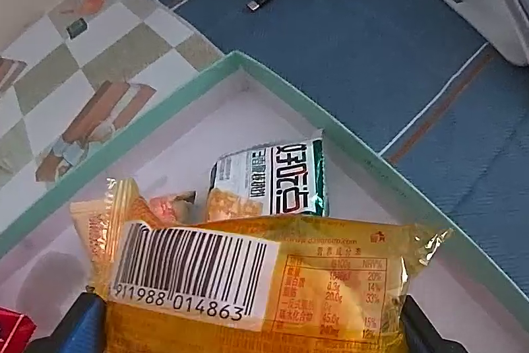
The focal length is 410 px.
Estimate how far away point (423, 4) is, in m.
0.255
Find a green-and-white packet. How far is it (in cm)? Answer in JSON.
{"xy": [274, 177], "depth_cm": 18.2}
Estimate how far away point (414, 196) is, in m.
0.162
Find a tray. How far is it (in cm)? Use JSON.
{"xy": [340, 130], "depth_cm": 18.7}
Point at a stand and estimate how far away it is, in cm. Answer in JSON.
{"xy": [485, 9], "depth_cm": 23.0}
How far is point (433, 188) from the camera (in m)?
0.191
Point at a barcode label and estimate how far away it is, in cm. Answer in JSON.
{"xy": [196, 273], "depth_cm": 10.1}
